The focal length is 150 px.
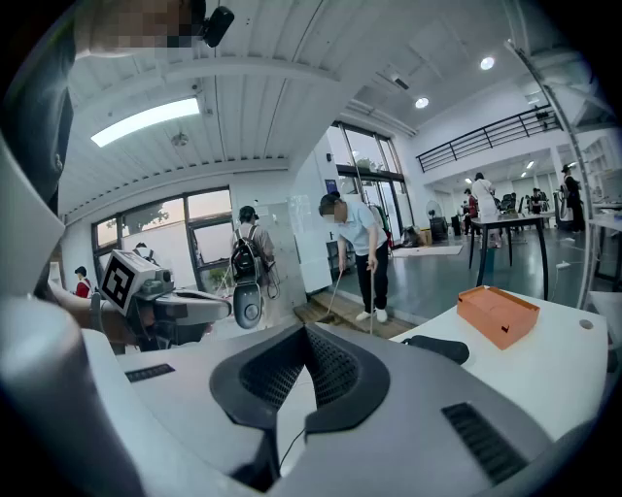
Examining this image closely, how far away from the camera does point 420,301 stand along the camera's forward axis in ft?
4.39

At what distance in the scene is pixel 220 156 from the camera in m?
2.16

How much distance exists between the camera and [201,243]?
99.67 inches

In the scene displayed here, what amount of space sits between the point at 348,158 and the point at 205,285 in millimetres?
4699

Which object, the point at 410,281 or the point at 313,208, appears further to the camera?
the point at 313,208

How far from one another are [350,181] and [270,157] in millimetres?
2222

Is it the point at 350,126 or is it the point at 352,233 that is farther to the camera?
the point at 350,126

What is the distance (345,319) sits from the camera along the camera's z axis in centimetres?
156.9

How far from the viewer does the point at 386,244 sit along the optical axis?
1.36m

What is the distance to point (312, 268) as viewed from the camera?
2.53 m

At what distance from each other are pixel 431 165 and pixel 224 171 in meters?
6.67

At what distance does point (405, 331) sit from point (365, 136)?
5.63m

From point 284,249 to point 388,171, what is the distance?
180.42 inches

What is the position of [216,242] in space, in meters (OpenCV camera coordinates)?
(-1.832, -0.165, 2.629)

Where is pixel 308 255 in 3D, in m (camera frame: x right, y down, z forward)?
(-0.004, 0.092, 2.518)

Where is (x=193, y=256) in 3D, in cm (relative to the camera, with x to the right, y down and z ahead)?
(-226.7, 12.3, 246.9)

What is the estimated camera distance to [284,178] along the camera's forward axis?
8.942 ft

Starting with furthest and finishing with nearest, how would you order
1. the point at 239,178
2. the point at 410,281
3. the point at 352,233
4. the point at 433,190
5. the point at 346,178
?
the point at 433,190 > the point at 346,178 > the point at 239,178 > the point at 410,281 > the point at 352,233

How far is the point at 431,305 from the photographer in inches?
46.90

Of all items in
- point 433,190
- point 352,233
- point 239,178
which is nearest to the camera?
point 352,233

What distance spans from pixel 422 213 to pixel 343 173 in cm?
345.3

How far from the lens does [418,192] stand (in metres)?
4.54

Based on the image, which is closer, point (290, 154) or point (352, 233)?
point (352, 233)
